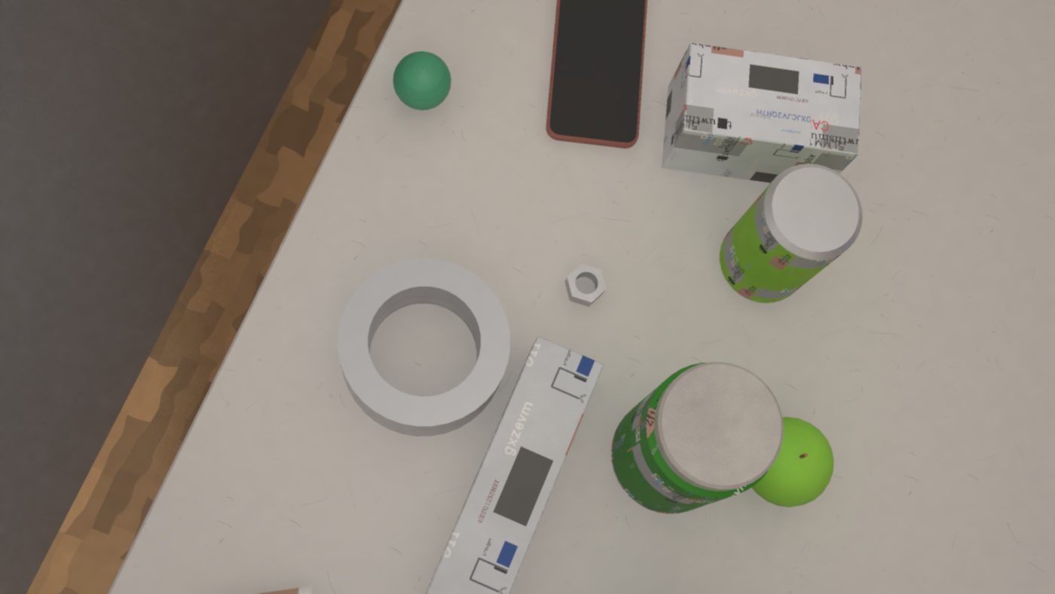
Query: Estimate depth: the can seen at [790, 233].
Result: Its depth is about 768 mm.
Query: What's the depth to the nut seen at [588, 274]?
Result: Roughly 866 mm from the viewpoint.
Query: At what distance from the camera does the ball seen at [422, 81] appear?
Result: Maybe 856 mm.
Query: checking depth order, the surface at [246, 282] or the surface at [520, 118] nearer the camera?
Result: The surface at [520, 118] is in front.
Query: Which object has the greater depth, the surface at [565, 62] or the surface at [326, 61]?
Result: I think the surface at [326, 61].
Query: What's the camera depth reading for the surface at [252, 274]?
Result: 1655 mm.
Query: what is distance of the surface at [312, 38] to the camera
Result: I'd say 1752 mm.
